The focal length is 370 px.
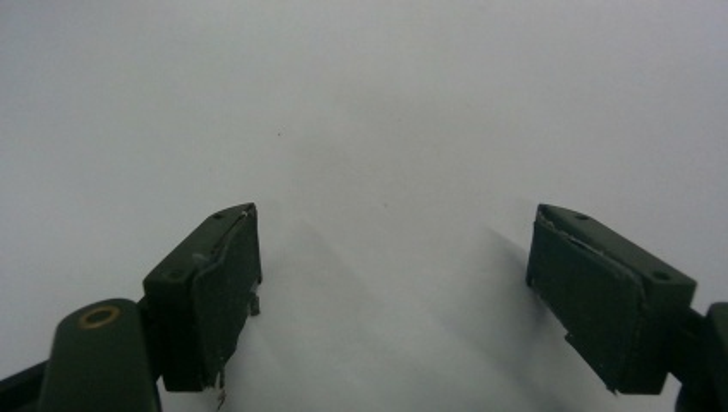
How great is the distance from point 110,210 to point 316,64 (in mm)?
89

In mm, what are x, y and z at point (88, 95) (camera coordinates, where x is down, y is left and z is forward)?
(-42, 104, 140)

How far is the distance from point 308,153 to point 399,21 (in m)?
0.08

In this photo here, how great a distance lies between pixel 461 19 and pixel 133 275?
0.16 meters

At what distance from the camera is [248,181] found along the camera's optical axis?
121 millimetres

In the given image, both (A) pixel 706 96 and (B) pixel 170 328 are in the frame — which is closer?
(B) pixel 170 328

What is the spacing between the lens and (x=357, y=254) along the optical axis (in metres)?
0.11

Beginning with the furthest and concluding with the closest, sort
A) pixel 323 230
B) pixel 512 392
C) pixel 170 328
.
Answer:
pixel 323 230 → pixel 512 392 → pixel 170 328

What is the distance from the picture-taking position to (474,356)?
9.6 centimetres

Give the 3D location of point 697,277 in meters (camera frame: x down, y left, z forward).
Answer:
(0.021, -0.097, 0.108)

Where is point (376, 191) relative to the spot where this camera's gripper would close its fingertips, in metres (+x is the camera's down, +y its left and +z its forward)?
(-0.011, 0.005, 0.007)

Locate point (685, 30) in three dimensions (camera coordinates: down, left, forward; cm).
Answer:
(-7.7, -14.2, 16.4)

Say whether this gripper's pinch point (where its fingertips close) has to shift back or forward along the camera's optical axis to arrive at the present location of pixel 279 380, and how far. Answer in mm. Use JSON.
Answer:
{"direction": "back", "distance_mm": 19}

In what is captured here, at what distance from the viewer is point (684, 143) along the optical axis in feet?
0.43

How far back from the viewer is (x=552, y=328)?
10.0cm

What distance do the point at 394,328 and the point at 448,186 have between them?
4.9 centimetres

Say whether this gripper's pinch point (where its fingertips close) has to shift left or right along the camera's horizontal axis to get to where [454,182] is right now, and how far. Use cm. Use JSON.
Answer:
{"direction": "right", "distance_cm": 2.1}

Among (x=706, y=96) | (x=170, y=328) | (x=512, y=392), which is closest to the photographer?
(x=170, y=328)

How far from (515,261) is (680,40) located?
137 millimetres

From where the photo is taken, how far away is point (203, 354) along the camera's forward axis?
0.210 feet

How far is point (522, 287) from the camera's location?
105 millimetres

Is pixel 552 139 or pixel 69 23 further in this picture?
pixel 69 23

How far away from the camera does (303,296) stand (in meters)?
0.10

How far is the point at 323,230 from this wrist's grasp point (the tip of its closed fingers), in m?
0.02

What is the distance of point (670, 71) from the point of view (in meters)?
0.15

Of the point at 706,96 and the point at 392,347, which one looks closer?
the point at 392,347

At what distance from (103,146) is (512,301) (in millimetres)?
141
